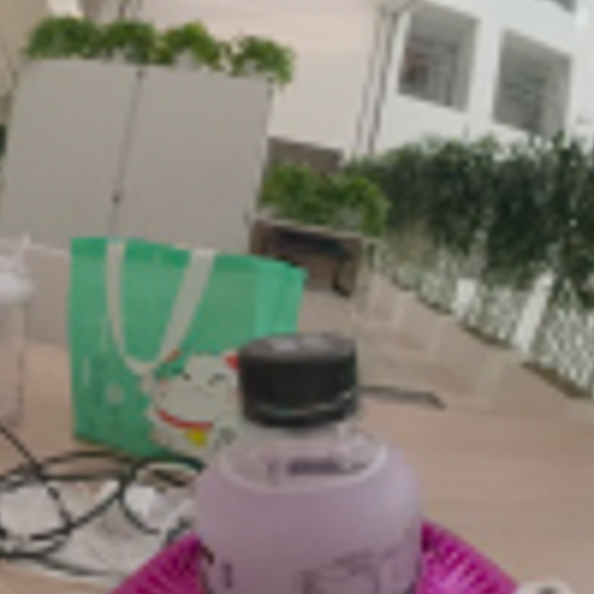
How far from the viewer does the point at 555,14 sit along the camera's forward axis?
5660 mm

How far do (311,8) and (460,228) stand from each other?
5343 mm

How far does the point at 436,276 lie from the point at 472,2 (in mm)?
4657

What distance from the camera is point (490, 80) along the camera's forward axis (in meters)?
6.42

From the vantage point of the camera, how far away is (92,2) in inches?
274.29

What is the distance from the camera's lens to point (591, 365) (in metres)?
2.63

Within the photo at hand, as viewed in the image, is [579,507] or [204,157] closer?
[579,507]

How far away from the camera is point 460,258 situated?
413.7 centimetres

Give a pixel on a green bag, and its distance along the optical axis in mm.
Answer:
(169, 323), 557 mm

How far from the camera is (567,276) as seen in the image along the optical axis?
2.84 metres

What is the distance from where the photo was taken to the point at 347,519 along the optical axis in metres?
0.09

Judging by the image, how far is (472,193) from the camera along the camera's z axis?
12.891 feet

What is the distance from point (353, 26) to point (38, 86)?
20.644 feet

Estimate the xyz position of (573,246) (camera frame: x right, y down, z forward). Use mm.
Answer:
(1634, -314, 2765)

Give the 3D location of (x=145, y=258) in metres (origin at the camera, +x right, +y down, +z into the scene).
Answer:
(-0.168, -0.044, 0.558)

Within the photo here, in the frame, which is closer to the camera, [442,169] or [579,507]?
[579,507]

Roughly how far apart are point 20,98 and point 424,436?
9.669ft

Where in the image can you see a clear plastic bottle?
[305,561]
